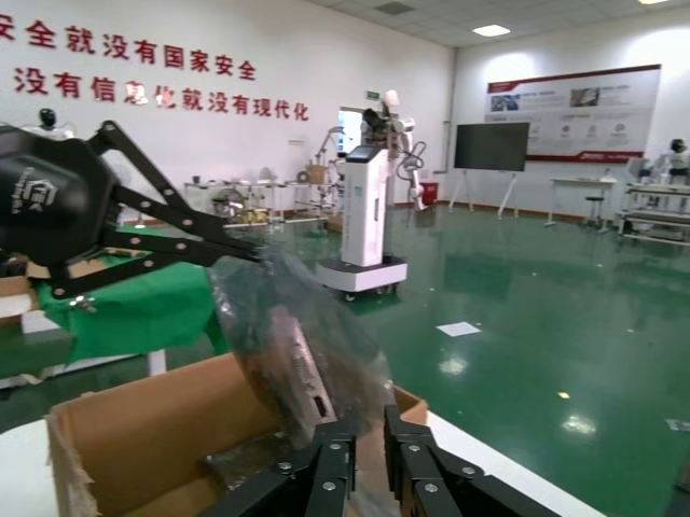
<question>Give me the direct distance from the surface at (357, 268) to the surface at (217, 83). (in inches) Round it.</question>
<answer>roughly 177 in</answer>
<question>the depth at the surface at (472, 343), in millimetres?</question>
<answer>roughly 2673 mm</answer>
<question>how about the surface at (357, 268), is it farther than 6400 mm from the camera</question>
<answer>no</answer>
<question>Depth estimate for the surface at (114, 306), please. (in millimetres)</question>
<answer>roughly 1246 mm</answer>
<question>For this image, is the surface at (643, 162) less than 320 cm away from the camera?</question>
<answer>no</answer>
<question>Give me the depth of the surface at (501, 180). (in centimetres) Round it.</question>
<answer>roughly 786 cm</answer>
